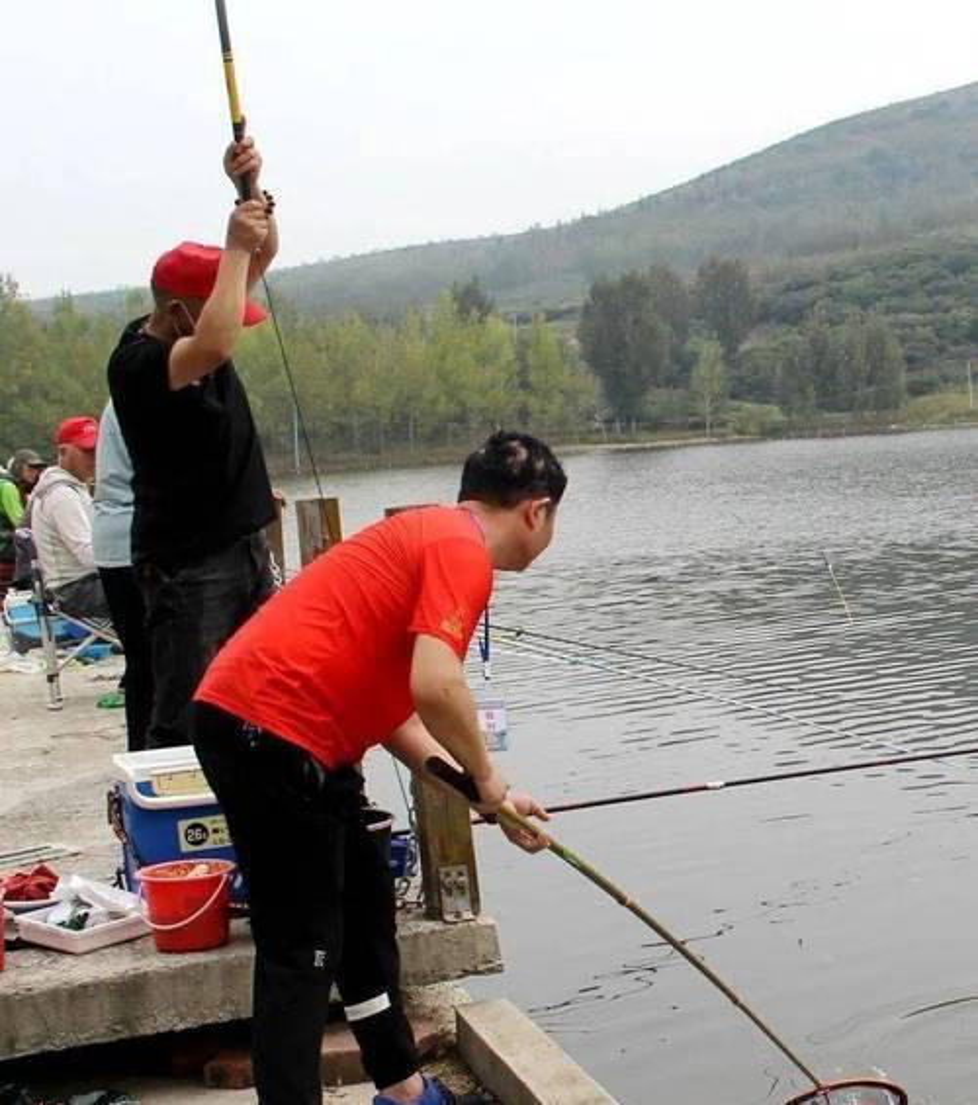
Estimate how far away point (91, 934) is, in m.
4.758
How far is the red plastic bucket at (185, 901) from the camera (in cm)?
459.8
